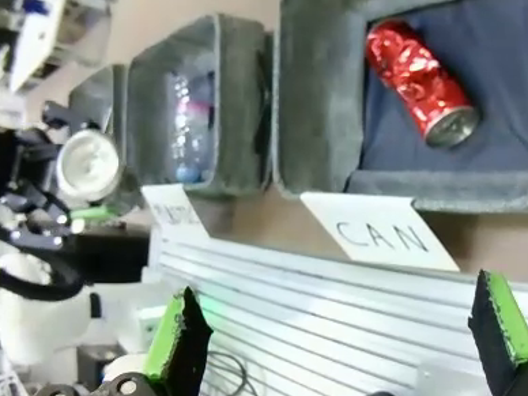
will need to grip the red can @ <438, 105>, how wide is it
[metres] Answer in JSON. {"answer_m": 0.045}
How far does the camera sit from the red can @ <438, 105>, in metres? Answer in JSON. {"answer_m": 0.400}
